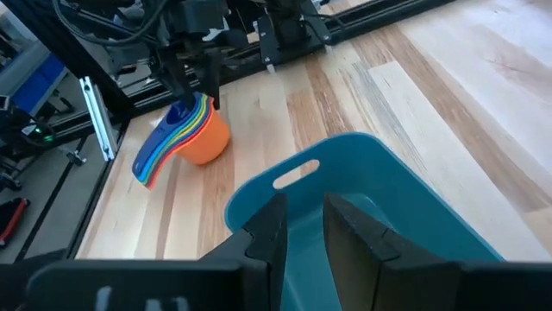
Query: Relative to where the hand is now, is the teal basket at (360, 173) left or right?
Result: Right.
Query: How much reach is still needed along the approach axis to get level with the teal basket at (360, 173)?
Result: 5.8 inches.
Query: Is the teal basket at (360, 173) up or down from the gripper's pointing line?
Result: Down.
